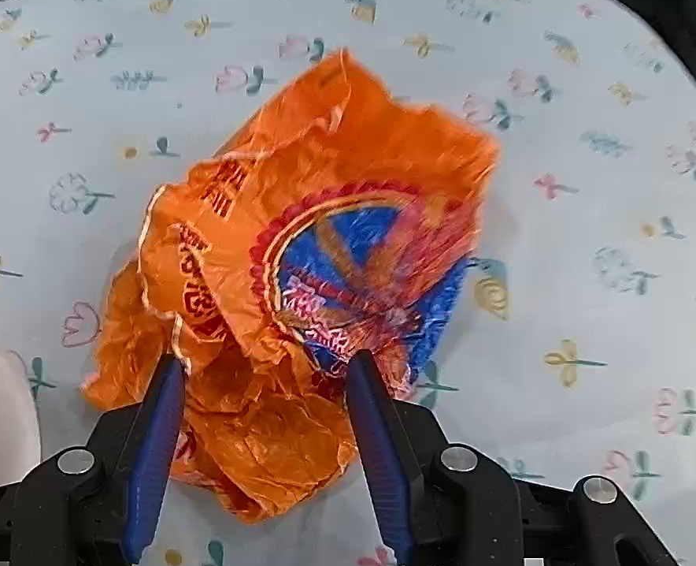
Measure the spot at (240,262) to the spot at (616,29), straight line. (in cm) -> Looks like 23.6 cm.
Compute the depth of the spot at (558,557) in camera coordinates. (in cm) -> Somewhere near 7.3 cm.
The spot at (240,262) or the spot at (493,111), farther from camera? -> The farther one is the spot at (493,111).
